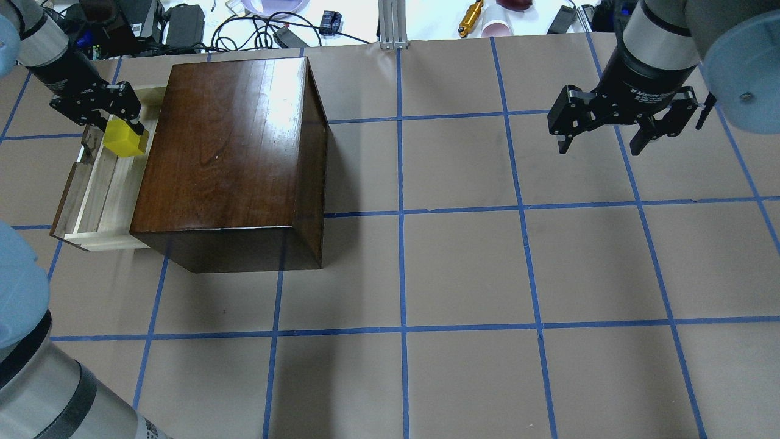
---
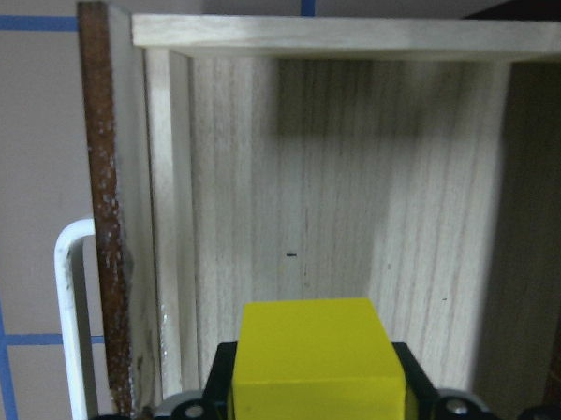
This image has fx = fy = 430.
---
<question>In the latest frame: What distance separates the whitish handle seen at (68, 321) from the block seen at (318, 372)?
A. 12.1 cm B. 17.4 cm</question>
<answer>A.</answer>
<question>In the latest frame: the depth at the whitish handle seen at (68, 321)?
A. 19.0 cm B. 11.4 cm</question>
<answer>A.</answer>
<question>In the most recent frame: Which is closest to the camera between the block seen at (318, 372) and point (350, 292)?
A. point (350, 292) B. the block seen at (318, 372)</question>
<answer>B.</answer>
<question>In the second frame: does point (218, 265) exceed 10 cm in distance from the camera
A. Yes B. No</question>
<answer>A.</answer>
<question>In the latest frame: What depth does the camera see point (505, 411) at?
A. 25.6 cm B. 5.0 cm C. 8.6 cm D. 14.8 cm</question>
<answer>A.</answer>
